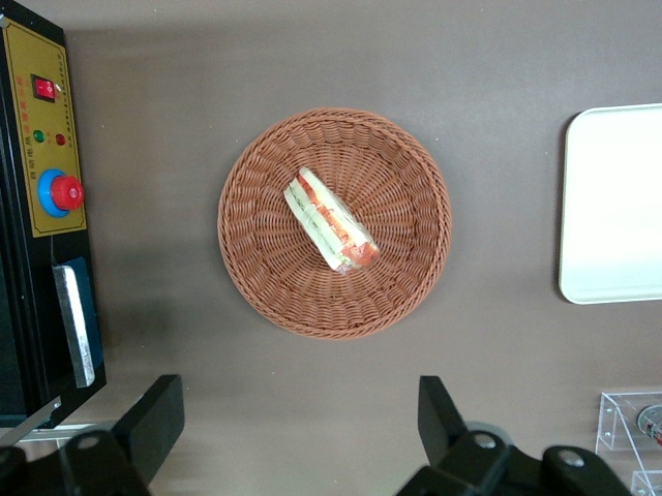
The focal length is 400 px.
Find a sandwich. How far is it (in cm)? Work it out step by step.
Pixel: (329, 221)
Opposite edges: (309, 237), (346, 207)
Size in the image = √((346 - 309)² + (237 - 207)²) = 48 px
Physical size ≈ 5.6 cm
Distance from the camera = focal length × physical size / size in the image = 400 × 5.6 / 48 = 46.7 cm
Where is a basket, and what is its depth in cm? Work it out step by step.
Pixel: (259, 289)
Opposite edges: (217, 223), (451, 223)
Size in the image = 451 - 217 = 234 px
Physical size ≈ 30.0 cm
Distance from the camera = focal length × physical size / size in the image = 400 × 30.0 / 234 = 51.3 cm
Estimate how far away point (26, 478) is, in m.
0.098
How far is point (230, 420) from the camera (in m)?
0.629
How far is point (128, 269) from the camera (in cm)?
58.3
